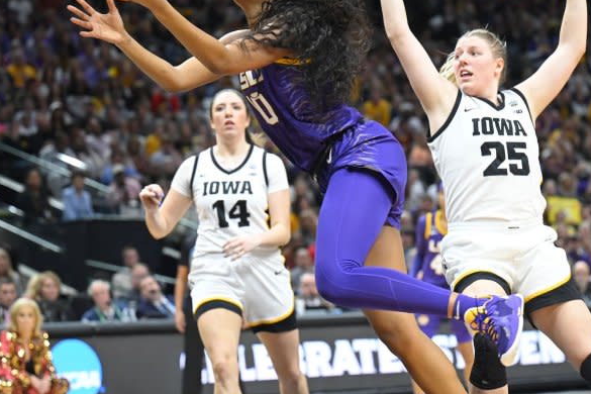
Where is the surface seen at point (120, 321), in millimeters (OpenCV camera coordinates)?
(-1584, 1131, 10866)

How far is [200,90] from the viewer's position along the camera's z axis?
20.1 m

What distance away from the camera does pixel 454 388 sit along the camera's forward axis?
514 centimetres

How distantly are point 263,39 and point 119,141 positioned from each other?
12141 millimetres

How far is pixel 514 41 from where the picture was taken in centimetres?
2627

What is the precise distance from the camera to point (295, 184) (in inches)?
665

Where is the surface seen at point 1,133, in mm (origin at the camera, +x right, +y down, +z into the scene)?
(-4045, -869, 16477)

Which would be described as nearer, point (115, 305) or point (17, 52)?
point (115, 305)

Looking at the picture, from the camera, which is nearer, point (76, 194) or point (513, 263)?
point (513, 263)

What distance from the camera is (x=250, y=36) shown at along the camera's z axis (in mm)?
5286

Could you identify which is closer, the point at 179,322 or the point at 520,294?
the point at 520,294

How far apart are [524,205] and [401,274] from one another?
0.90 meters

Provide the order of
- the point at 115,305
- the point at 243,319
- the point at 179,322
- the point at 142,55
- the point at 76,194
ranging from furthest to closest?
the point at 76,194 > the point at 115,305 > the point at 179,322 > the point at 243,319 > the point at 142,55

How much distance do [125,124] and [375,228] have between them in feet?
41.8

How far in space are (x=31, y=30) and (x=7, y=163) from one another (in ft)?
13.4

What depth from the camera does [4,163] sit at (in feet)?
53.1

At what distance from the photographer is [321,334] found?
457 inches

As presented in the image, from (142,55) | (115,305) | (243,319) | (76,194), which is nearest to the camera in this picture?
(142,55)

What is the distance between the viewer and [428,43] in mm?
24596

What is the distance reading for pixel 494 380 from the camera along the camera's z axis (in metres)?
5.31

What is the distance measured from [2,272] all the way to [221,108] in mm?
5663

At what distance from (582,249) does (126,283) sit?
20.9ft

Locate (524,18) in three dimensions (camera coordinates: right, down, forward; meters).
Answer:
(5.14, -3.99, 26.63)
